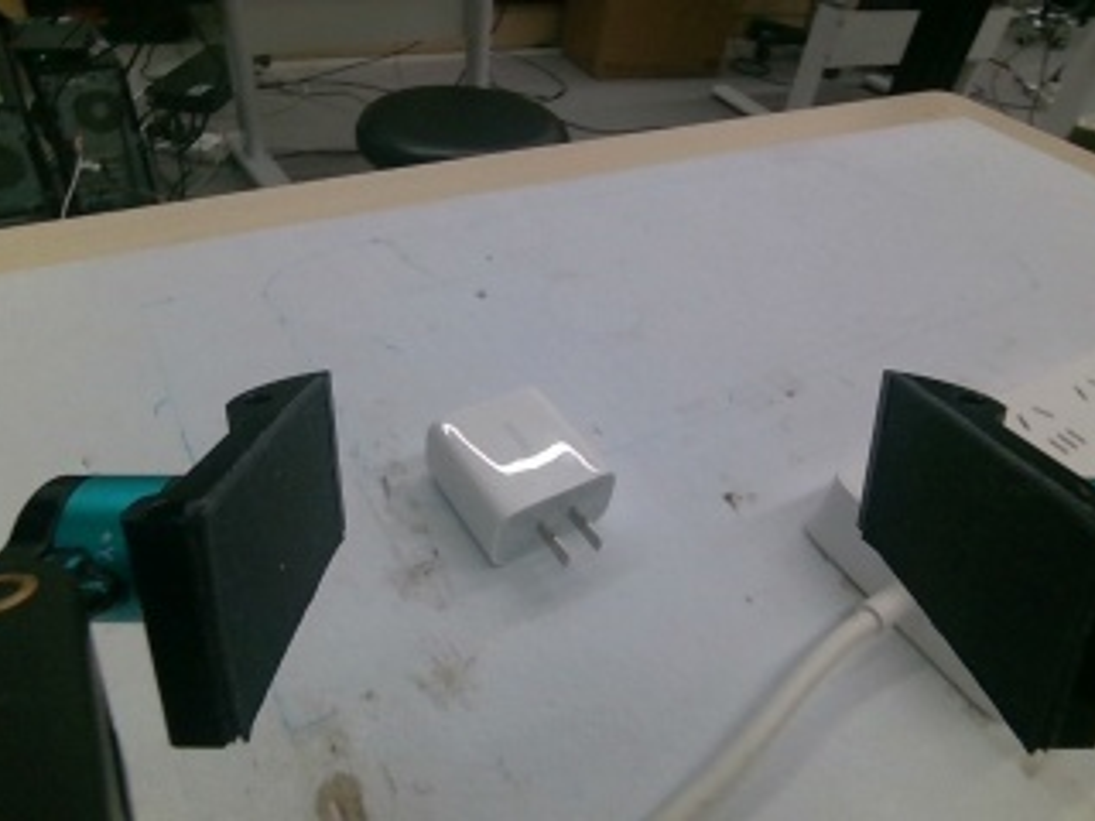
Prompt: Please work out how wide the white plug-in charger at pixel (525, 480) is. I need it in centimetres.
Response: Around 5 centimetres across.

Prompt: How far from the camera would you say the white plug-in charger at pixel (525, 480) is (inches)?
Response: Its depth is about 9 inches.

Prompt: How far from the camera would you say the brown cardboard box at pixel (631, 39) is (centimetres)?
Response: The brown cardboard box at pixel (631, 39) sits about 249 centimetres away.

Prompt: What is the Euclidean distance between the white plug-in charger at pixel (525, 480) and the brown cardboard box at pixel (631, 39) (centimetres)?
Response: About 261 centimetres.

